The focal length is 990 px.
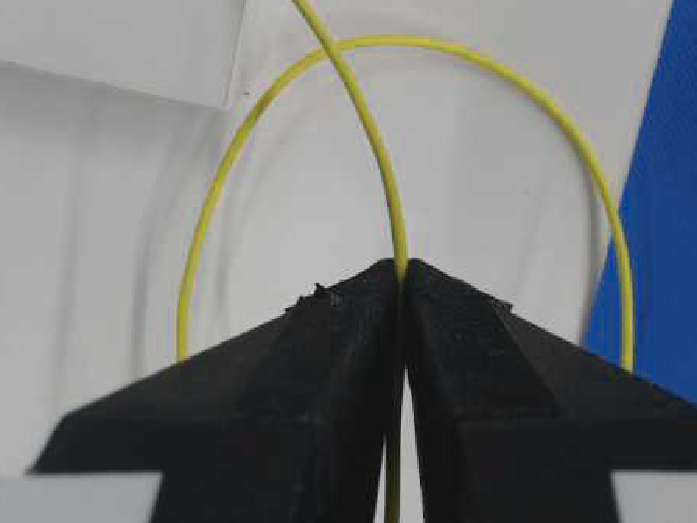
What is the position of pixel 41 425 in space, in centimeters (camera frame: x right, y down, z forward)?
(-7.0, 3.7, 22.9)

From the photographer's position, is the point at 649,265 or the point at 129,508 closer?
the point at 129,508

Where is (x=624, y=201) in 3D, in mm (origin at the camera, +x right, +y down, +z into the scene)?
(63, -14, 223)

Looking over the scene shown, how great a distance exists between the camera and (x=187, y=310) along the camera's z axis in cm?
21.1

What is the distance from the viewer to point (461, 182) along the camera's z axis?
21.6cm

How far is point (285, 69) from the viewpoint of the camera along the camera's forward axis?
20.9cm

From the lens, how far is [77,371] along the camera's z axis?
226 millimetres

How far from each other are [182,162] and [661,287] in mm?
113

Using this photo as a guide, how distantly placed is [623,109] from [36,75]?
0.411ft

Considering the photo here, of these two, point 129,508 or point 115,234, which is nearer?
point 129,508

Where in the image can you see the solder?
(357, 115)

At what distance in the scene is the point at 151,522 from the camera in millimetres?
67

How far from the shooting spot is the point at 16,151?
213 millimetres

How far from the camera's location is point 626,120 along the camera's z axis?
0.699 feet

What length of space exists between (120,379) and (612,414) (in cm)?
16.6

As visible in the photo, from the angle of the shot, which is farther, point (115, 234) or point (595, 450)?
point (115, 234)

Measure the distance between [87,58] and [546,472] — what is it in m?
0.149

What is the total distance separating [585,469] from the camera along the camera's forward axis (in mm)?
72
